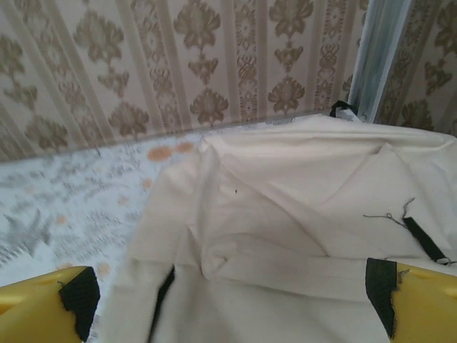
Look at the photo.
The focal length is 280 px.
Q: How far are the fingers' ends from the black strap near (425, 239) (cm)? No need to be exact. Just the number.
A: 26
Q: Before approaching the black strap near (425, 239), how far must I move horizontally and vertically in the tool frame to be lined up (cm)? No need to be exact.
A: 19 to the right and 10 down
